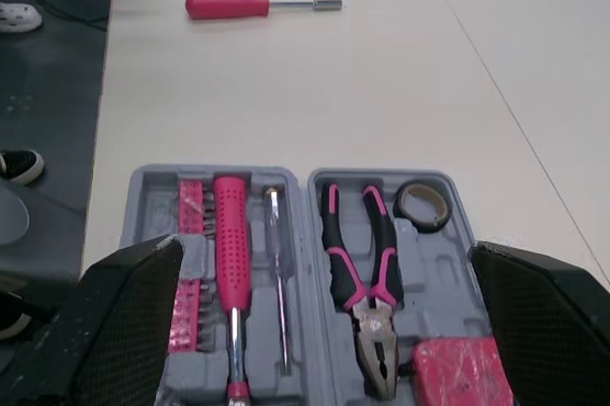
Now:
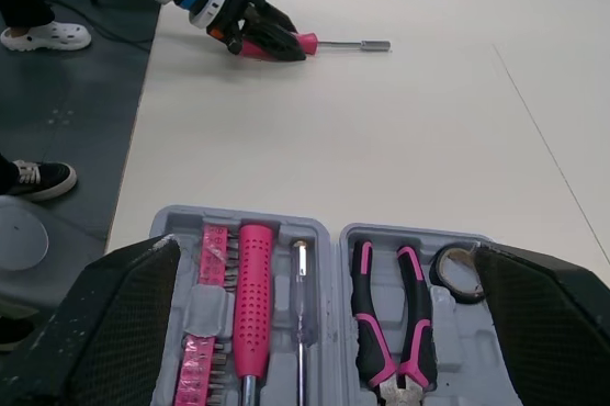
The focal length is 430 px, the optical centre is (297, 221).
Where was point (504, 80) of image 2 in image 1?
[455, 28]
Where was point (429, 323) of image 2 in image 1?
[394, 251]
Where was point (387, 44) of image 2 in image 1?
[339, 3]
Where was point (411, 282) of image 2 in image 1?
[377, 218]
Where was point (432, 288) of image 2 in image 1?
[396, 220]
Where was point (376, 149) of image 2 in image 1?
[337, 101]
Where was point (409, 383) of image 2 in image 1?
[379, 303]
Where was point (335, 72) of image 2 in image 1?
[292, 31]
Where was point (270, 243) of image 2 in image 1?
[243, 192]
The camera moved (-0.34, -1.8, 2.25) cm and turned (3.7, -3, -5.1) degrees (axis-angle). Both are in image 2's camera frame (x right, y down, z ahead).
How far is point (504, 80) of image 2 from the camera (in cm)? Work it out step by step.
In image 1: (455, 28)
Lens distortion: small
With the camera's turn undone = (455, 28) rotated by (-3.7, 3, 5.1) degrees = (492, 72)
Shift in x = 492 − 504 = -12 px
Pixels from centre = 492 − 297 = 195 px
Depth = (focal length × move right − pixels from centre × move ahead) / shift = (430 × (-0.34) − 195 × 2.25) / (-12) = (-146.2 − 438.75) / (-12) = -584.95 / (-12) = 48.7 cm
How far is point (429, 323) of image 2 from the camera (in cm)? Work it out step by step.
In image 1: (394, 251)
Lens distortion: small
With the camera's turn undone = (394, 251) rotated by (-3.7, 3, 5.1) degrees = (414, 289)
Shift in y = 289 − 323 = -34 px
Pixels from centre = 289 − 221 = 68 px
Depth = (focal length × move down − pixels from centre × move ahead) / shift = (430 × (-1.8) − 68 × 2.25) / (-34) = (-774 − 153) / (-34) = -927 / (-34) = 27.3 cm
